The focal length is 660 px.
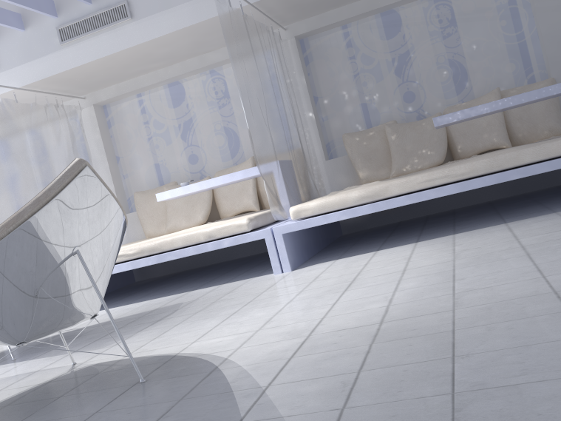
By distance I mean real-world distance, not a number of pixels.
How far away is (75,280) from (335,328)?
0.90 metres

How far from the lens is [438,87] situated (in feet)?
19.7

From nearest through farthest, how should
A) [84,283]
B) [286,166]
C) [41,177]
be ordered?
[84,283]
[286,166]
[41,177]

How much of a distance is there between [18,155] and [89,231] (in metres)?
3.61

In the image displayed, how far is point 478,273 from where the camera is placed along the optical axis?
2.57 meters

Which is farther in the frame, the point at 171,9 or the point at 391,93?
the point at 391,93

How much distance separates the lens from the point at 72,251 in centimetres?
215

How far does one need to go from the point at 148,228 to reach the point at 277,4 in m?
2.50

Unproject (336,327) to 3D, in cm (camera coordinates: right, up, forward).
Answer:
(19, -39, 222)

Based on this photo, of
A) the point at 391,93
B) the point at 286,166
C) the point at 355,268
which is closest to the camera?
the point at 355,268

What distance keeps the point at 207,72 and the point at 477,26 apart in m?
2.55

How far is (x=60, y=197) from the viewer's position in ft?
6.66

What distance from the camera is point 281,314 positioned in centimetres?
273

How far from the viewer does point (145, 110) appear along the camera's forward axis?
22.1 ft

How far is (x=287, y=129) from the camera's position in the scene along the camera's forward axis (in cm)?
530

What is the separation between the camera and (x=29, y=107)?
5770 millimetres

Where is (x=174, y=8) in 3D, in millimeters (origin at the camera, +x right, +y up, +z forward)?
(-866, 1640, 5315)

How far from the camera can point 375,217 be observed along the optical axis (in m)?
6.04

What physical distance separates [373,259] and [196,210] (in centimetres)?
279

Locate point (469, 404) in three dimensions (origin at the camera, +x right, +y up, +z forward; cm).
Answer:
(36, -37, 126)

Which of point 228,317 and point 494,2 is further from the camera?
point 494,2

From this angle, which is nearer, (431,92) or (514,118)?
(514,118)

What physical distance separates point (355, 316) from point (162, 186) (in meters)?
4.51
